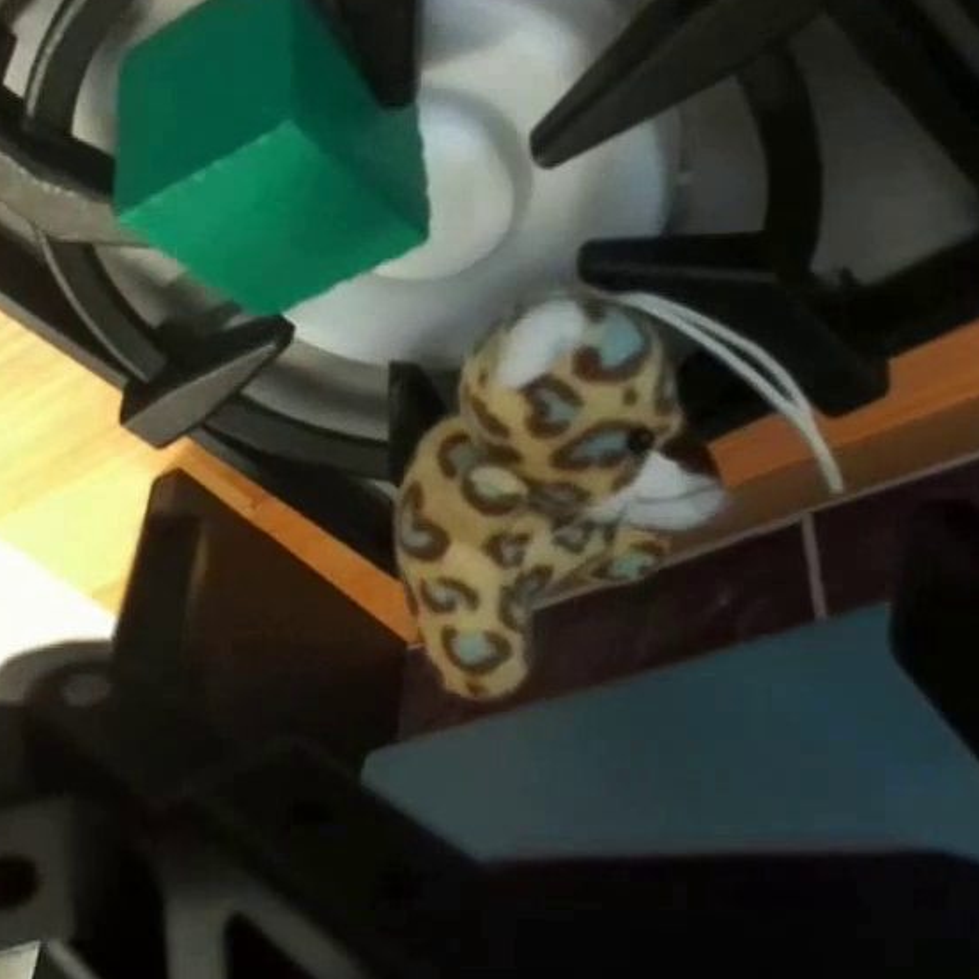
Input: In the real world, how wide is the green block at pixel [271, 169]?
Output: Around 1.3 inches, I'd say.
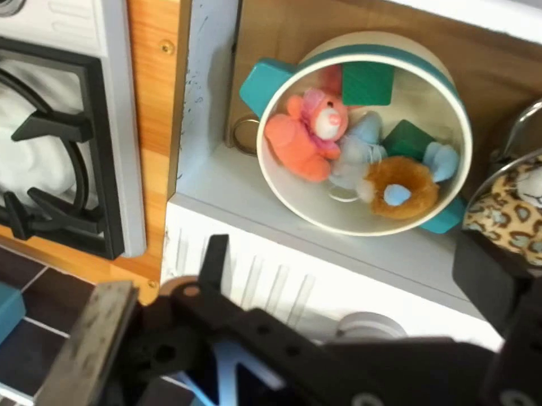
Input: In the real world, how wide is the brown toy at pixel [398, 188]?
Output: Around 1.5 inches, I'd say.
